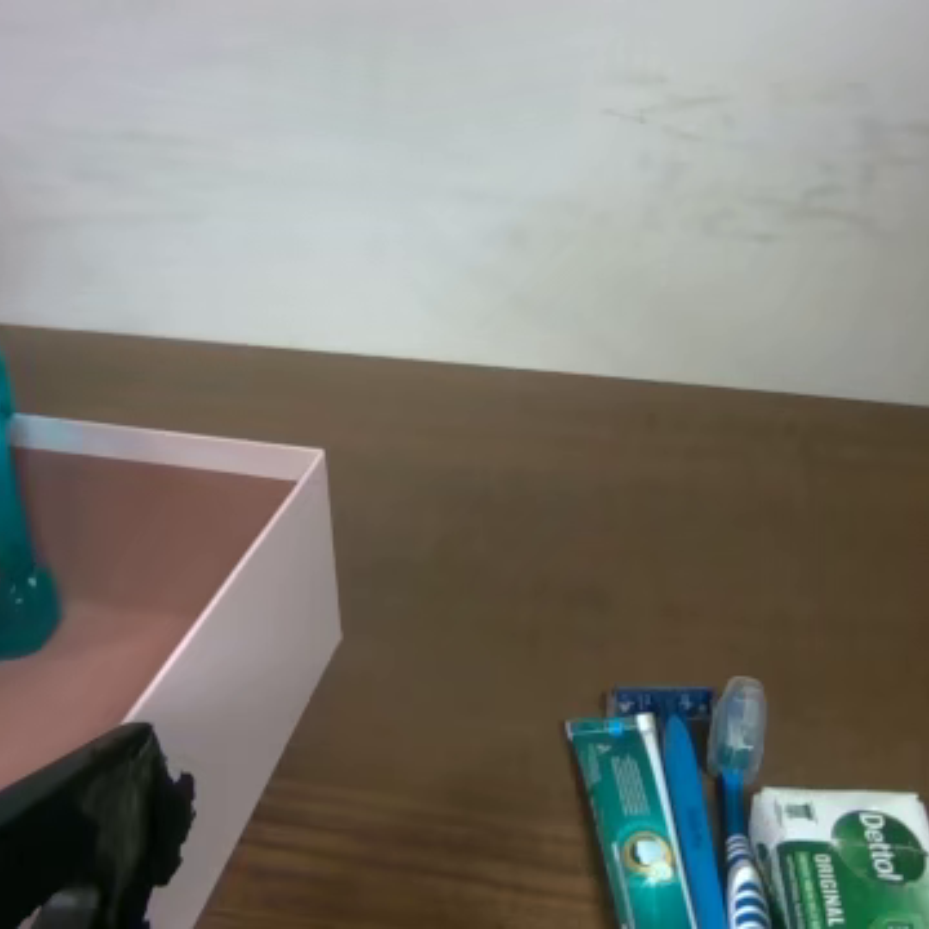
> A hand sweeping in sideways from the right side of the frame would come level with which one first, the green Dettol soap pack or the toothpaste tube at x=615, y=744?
the green Dettol soap pack
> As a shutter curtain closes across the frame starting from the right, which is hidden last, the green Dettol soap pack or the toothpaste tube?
the toothpaste tube
